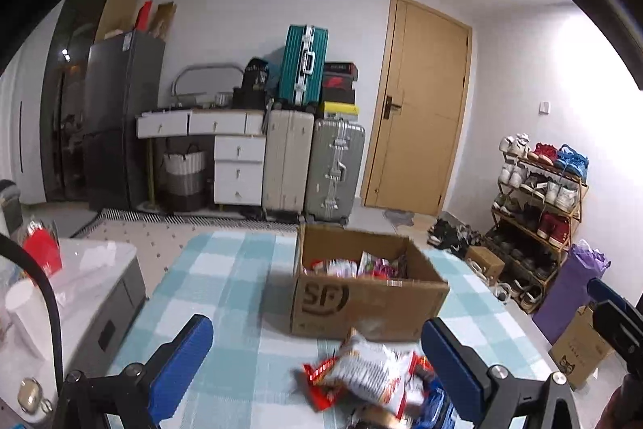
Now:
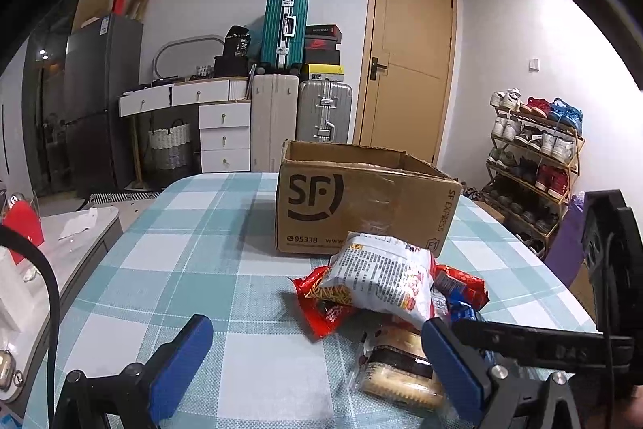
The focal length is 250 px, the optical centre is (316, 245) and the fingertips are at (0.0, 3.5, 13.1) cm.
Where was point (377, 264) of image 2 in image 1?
[368, 369]
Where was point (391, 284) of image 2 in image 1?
[375, 385]
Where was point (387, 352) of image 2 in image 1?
[368, 425]
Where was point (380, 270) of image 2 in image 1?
[369, 374]
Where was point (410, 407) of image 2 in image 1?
out of view
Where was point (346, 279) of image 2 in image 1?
[344, 377]
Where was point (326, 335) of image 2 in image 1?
[326, 407]
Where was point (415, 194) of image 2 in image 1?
[407, 299]
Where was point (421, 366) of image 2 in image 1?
out of view
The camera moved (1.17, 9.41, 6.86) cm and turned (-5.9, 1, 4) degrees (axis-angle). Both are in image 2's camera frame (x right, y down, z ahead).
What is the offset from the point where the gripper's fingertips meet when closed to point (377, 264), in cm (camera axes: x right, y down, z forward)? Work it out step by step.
In image 1: (368, 369)
Lens distortion: too large to triangulate
Depth by eye ≈ 18.7 cm
Right of the camera = (x - centre x) * depth / focal length = (377 - 316) * 18.7 / 250 = 4.6 cm
Down from the camera = (y - centre y) * depth / focal length = (264 - 245) * 18.7 / 250 = 1.4 cm
Offset = (right, down, depth) - fingertips = (4.6, 1.4, 18.7) - (0.0, 3.5, 13.1) = (4.6, -2.1, 5.6) cm
Between the fingers? no
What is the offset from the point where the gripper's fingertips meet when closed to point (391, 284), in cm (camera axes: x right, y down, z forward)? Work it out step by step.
In image 1: (375, 385)
Lens distortion: too large to triangulate
Depth by eye ≈ 17.6 cm
Right of the camera ≈ 5.5 cm
Down from the camera ≈ 2.8 cm
Offset = (right, down, depth) - fingertips = (5.5, 2.8, 17.6) - (0.0, 3.5, 13.1) = (5.5, -0.7, 4.5) cm
Between the fingers? no
